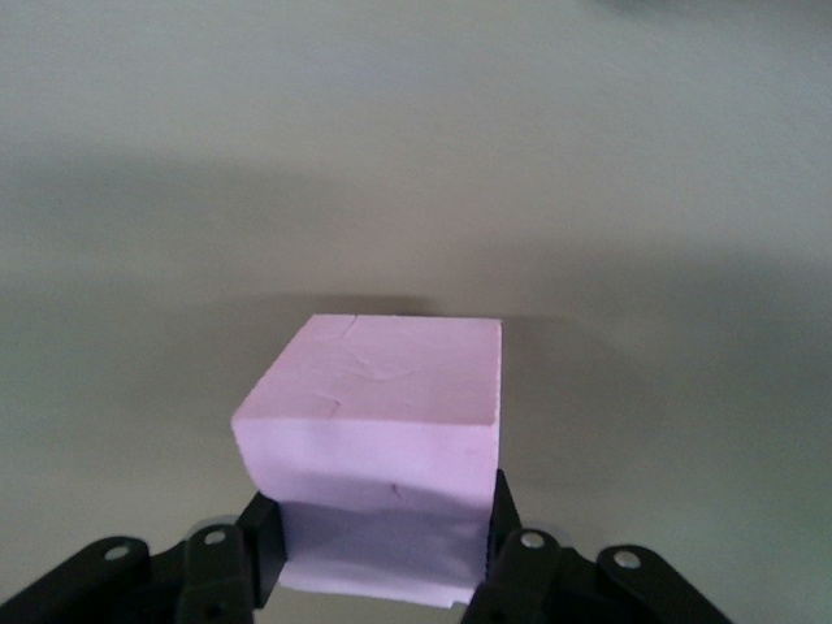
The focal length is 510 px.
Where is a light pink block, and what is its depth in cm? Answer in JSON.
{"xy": [368, 429], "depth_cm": 11.3}
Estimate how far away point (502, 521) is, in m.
0.125
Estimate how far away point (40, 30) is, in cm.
17.5
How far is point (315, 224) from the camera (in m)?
0.199
